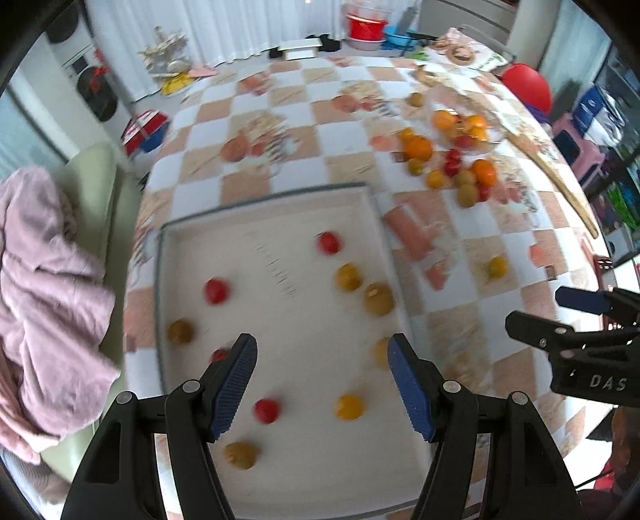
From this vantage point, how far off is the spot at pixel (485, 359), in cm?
19.3
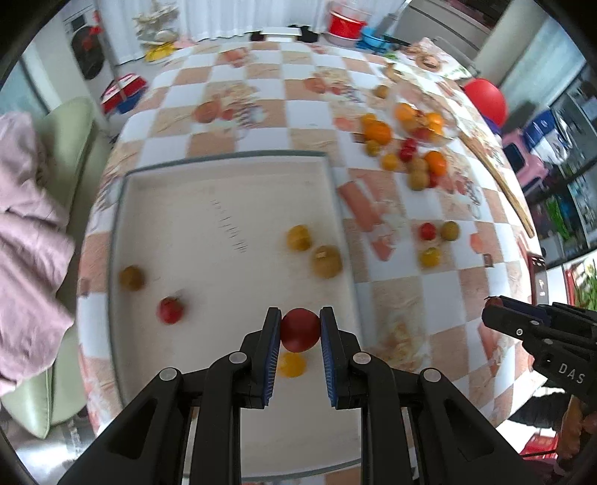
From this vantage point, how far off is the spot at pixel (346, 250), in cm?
19.0
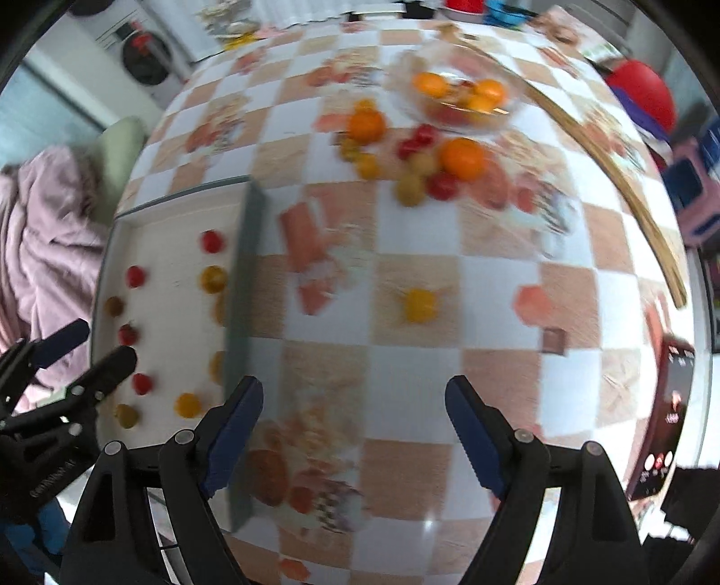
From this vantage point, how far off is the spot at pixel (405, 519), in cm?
16.0
